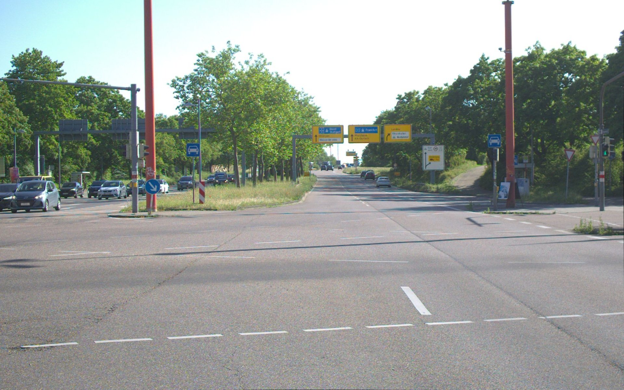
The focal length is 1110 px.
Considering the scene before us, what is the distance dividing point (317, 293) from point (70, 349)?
5.14 m

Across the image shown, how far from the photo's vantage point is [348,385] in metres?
8.47

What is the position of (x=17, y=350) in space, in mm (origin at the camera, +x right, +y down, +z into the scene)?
(-2675, 1446, 10179)

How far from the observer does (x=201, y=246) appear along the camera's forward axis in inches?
965

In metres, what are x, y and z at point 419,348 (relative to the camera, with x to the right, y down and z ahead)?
(1.02, 1.45, 10.35)

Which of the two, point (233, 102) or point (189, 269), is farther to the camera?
point (233, 102)

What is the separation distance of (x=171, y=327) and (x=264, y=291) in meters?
3.47

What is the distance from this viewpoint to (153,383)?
851 cm

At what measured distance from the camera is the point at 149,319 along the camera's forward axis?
12.1 m

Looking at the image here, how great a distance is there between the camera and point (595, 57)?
241ft

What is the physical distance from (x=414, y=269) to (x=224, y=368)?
9.67 meters

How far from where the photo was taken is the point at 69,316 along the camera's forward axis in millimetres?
12477

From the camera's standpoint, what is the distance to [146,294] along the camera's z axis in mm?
14621

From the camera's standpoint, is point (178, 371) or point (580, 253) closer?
point (178, 371)

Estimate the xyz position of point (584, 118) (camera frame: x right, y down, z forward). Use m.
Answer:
(18.11, -4.77, 73.40)

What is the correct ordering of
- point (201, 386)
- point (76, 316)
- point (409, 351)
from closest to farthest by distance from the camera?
point (201, 386), point (409, 351), point (76, 316)

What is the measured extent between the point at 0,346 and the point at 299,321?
3.24m

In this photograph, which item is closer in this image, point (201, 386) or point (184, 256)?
point (201, 386)

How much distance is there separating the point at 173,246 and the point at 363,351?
1484 centimetres

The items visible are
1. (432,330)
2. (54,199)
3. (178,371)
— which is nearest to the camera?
(178,371)

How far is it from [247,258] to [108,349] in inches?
411

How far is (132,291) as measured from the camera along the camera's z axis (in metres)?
14.9

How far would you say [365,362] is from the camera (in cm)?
941
